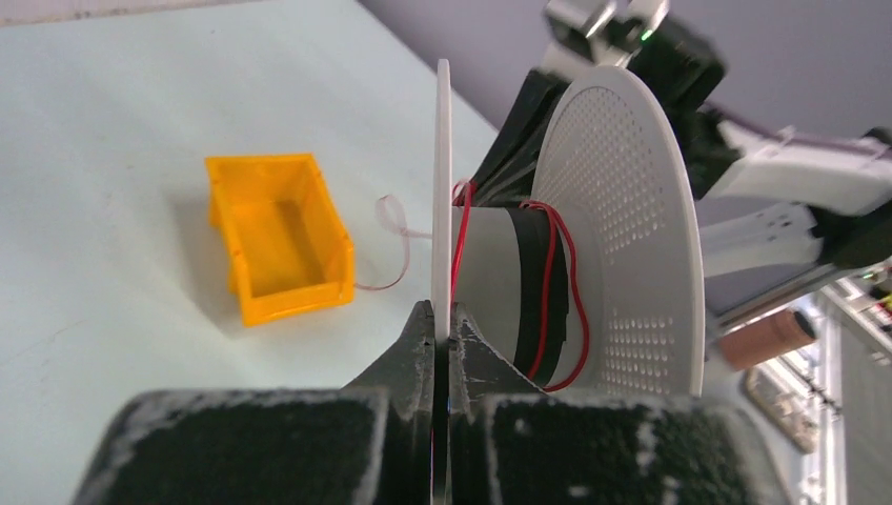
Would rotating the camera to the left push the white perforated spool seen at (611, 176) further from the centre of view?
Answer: yes
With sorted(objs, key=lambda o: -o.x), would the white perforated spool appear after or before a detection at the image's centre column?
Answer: before
